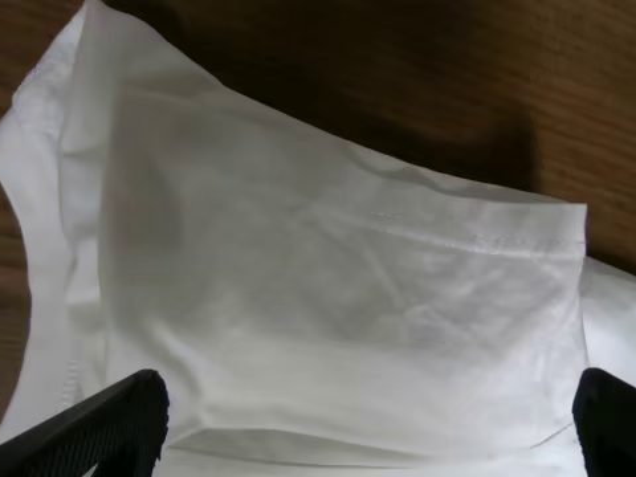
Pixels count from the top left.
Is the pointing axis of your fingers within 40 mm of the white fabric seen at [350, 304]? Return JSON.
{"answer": true}

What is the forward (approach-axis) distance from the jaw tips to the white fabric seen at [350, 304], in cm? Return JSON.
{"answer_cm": 6.9}

